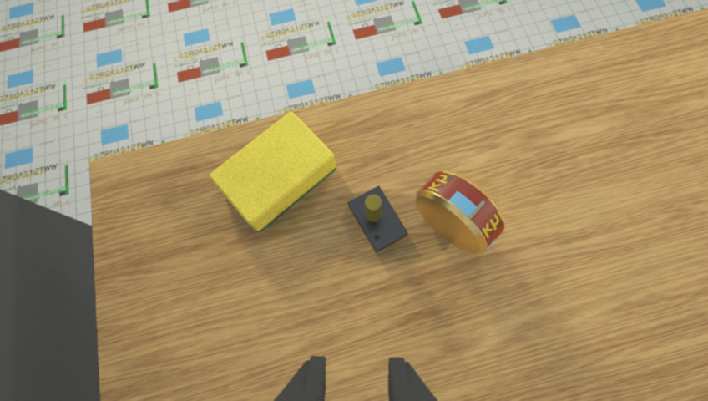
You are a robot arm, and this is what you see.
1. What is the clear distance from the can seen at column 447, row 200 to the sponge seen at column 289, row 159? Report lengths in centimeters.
9 cm.
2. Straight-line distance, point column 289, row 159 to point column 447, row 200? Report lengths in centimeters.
17 cm.
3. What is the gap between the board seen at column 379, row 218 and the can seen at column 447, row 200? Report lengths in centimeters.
2 cm.
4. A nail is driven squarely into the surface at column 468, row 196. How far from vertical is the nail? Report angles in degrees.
1°.
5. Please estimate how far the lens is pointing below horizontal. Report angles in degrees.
71°.
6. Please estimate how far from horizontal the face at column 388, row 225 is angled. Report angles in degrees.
0°.
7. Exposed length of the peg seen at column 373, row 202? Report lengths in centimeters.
4 cm.
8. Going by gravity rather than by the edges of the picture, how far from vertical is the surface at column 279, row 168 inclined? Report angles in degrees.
90°.
